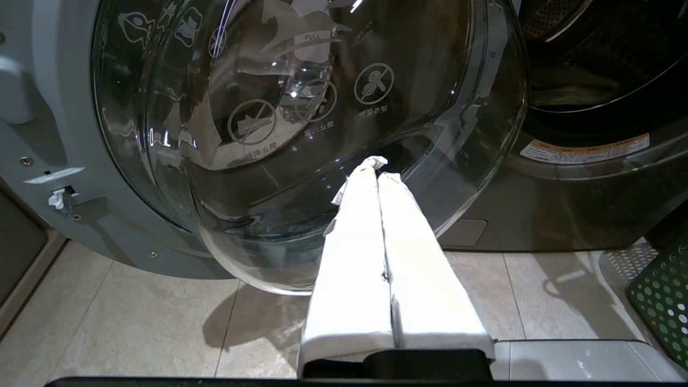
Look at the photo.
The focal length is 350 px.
i need the depth for the surface at (x=649, y=250)
I need it in m. Digits only.
=> 0.935
Quick check: how far is the surface at (x=203, y=363) from the surface at (x=550, y=306) (m)? Digits only.
=> 0.811
distance camera the surface at (x=71, y=267)
I need it in m. Digits only.
=> 0.892
Which is closest to the camera between the surface at (x=559, y=266) and the surface at (x=203, y=363)?
=> surface at (x=203, y=363)
How far away from the viewer does the surface at (x=530, y=160) sit (m)? Digits only.
=> 0.693
Let me know the depth of the surface at (x=550, y=306). I need it in m. Digits only.
=> 0.831
How far away does the surface at (x=625, y=246) sit from the point where this was shot (m)? Digits only.
=> 0.917
Please compute the straight-line distance between the surface at (x=71, y=267) and the surface at (x=530, y=160). I need it in m. Digits only.
=> 1.126
